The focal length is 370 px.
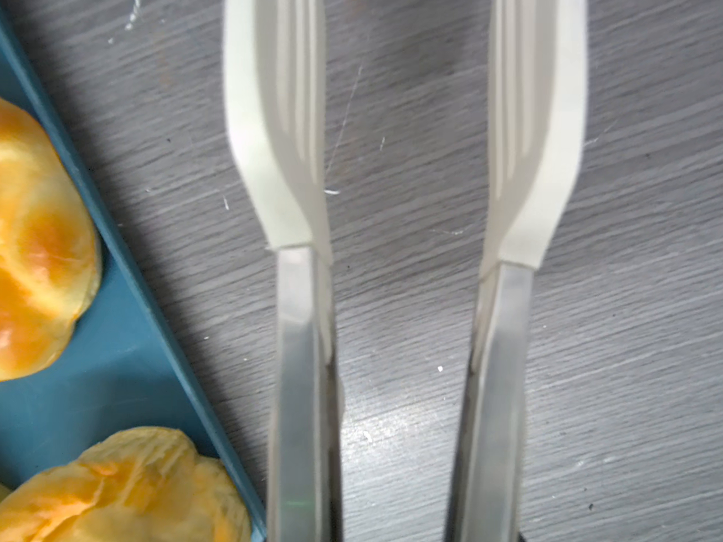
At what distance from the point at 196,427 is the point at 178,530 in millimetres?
39

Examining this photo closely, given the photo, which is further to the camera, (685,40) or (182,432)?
(182,432)

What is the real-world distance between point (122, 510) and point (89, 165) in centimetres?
11.6

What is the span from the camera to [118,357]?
15.8 centimetres

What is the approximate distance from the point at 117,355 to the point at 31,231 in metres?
0.053

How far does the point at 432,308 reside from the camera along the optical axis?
0.485ft

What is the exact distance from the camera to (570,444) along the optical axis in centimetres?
15.0

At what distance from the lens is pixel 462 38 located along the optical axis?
0.435 ft

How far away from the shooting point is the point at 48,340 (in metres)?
0.140

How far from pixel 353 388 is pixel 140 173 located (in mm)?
113

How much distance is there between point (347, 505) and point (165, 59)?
0.182m

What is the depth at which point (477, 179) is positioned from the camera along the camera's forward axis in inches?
5.46

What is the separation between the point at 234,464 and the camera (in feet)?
0.497

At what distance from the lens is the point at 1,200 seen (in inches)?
5.01

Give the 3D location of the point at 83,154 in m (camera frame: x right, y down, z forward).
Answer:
(-0.103, -0.041, 0.152)

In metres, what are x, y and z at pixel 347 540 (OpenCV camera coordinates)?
(-0.006, 0.116, 0.168)

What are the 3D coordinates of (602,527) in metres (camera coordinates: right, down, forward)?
(0.109, 0.109, 0.154)

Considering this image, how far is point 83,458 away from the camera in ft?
0.453

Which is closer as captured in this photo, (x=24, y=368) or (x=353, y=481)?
(x=24, y=368)

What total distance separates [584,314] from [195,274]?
0.156 m
